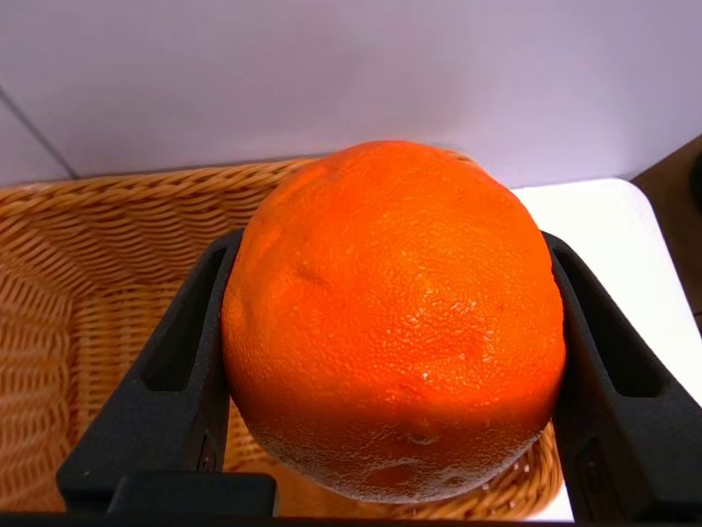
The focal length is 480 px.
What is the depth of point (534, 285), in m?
0.09
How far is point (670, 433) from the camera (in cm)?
7.0
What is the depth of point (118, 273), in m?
0.29
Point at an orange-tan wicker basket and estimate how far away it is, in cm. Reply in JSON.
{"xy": [55, 260], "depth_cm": 27.1}
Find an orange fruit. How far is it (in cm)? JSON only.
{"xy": [393, 312], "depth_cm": 7.5}
